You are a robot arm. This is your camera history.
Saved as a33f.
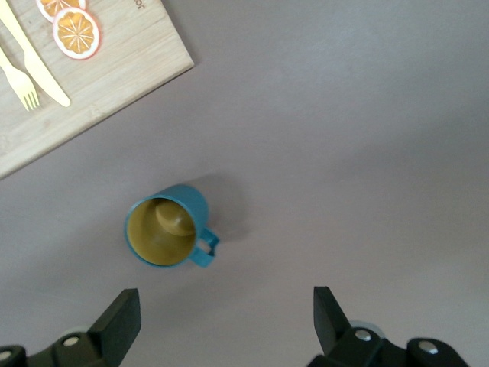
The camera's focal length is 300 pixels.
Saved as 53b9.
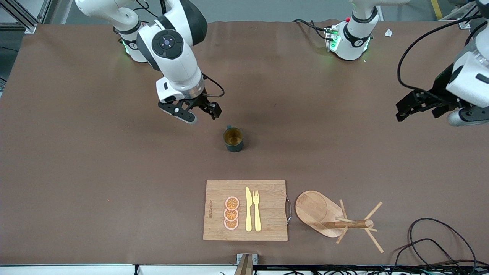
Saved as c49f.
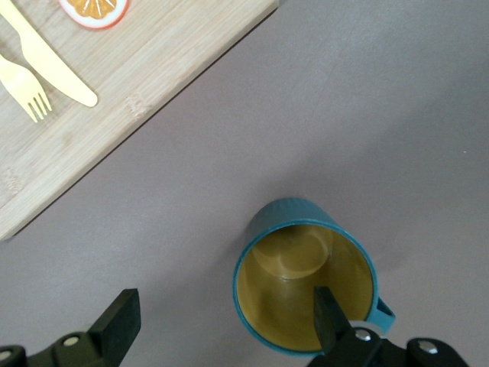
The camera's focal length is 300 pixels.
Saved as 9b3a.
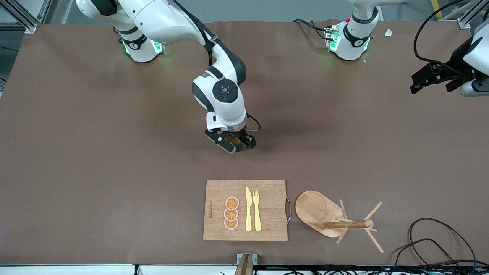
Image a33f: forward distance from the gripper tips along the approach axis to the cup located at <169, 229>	9.8 inches
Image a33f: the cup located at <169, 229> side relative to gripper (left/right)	left
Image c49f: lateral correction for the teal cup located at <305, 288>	2.4 inches right
